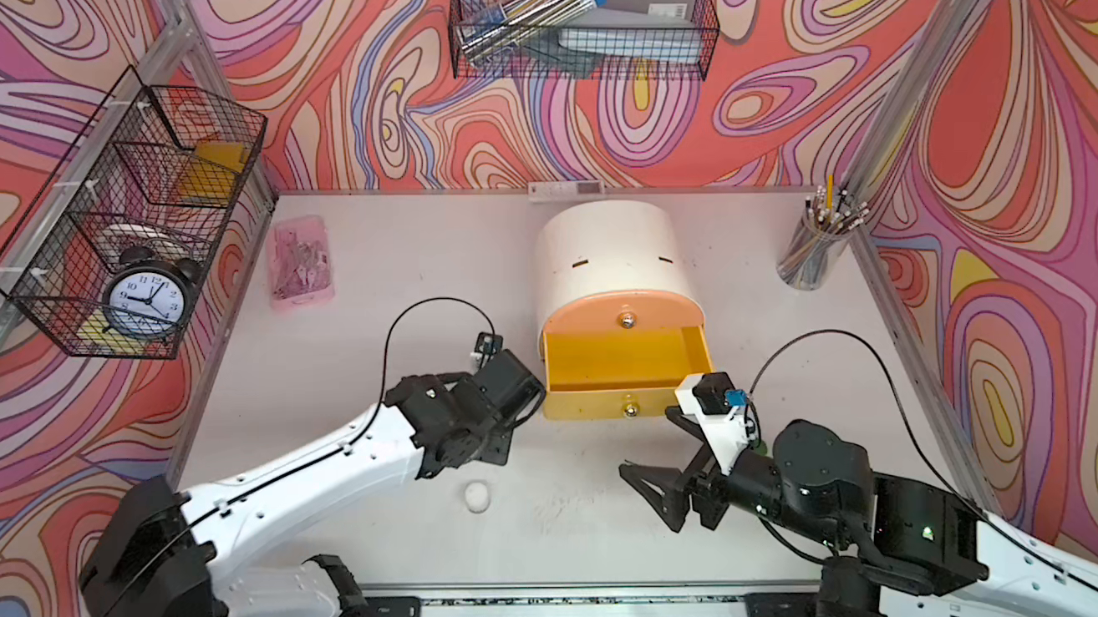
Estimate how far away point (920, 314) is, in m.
1.06
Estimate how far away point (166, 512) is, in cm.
42.5
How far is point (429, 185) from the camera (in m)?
1.25
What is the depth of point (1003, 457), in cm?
88.4
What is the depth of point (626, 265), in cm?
79.8
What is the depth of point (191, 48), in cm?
96.0
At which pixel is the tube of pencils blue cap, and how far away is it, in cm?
(509, 22), 81.0 cm
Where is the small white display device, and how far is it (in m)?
(536, 192), 1.214 m
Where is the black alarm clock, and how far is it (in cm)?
(146, 299), 68.8 cm
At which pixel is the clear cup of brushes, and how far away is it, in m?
(815, 246), 1.004 m
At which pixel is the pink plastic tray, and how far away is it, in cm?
(302, 276), 107.3 cm
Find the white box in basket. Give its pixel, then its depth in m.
(632, 22), 0.901 m
